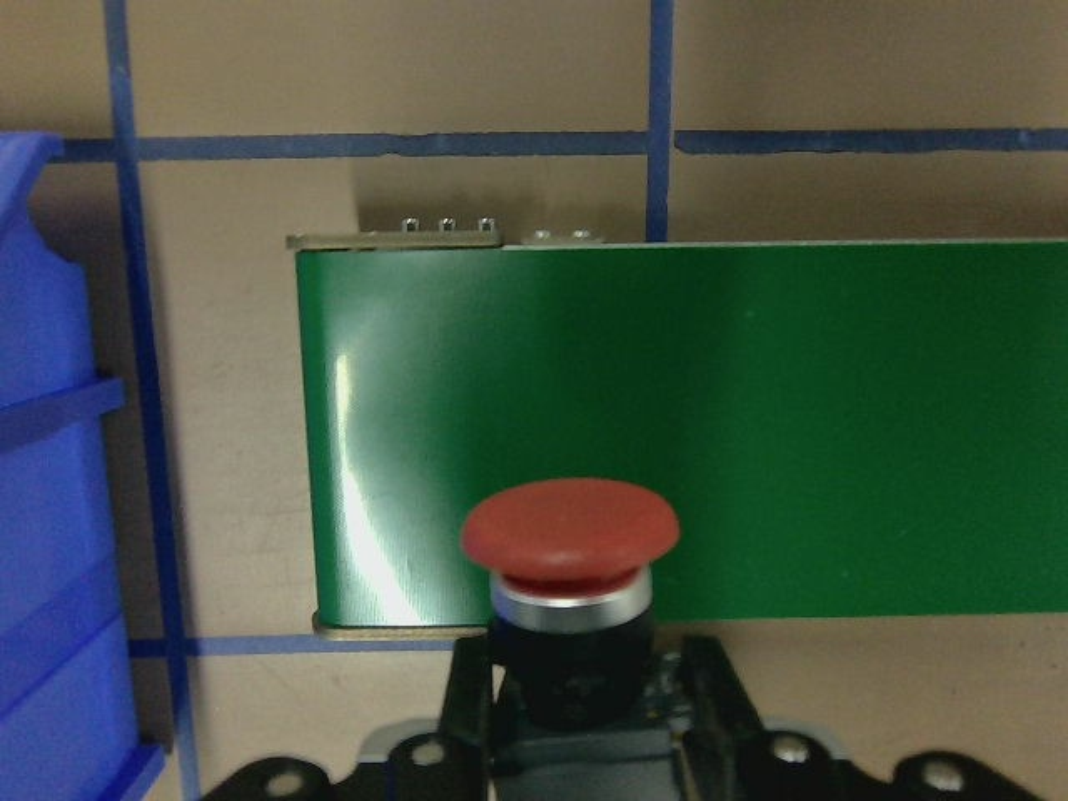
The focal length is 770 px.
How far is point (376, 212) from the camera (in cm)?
35.2
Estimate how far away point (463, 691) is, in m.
0.131
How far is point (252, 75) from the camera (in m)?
0.340
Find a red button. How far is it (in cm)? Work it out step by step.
Position in the image: (579, 534)
Edge pixels: (463, 536), (678, 536)
Apparent size = 678 - 463 = 215 px
True size ~ 4.1 cm
Distance from the camera = focal length * true size / apparent size = 770 * 4.1 / 215 = 14.7 cm
